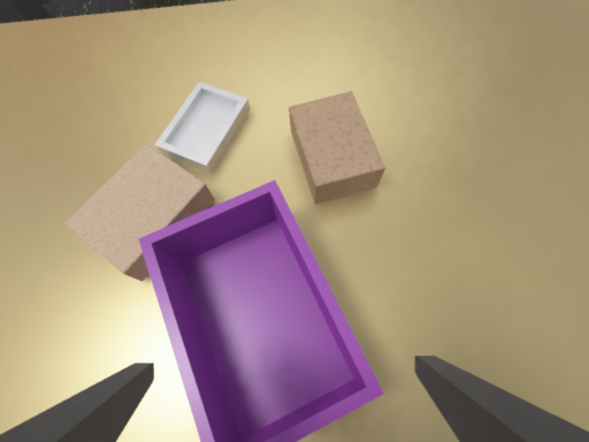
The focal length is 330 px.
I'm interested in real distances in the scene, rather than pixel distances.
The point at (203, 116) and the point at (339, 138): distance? Roughly 14 cm
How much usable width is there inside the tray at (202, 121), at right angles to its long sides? Roughly 4 cm
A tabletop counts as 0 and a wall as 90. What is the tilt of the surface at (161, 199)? Roughly 0°
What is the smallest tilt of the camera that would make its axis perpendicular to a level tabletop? Roughly 21°
